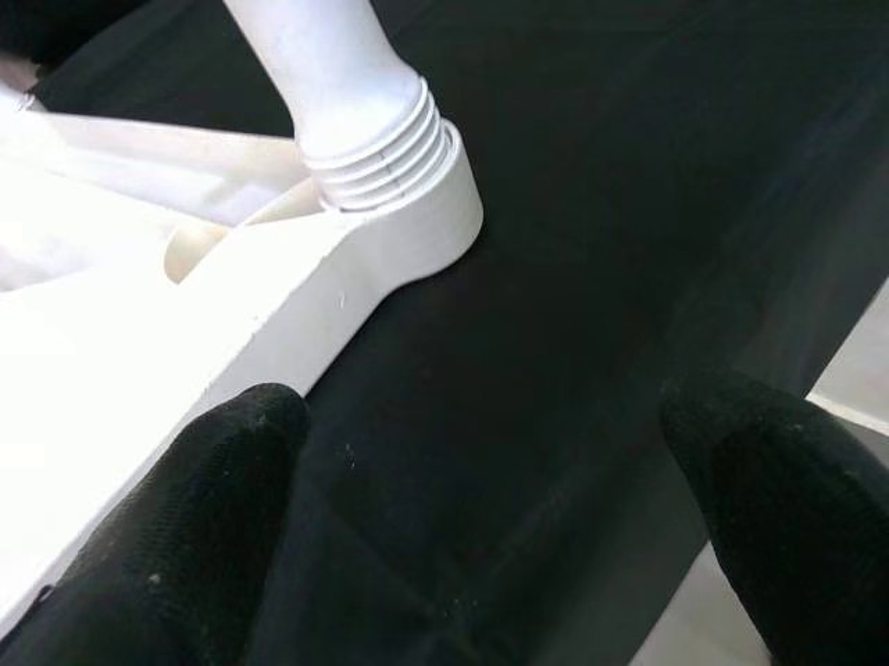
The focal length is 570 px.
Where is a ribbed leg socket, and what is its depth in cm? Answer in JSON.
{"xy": [384, 158], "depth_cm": 19.3}
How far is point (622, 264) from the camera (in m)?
0.220
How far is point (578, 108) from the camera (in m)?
0.285
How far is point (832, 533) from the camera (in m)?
0.062
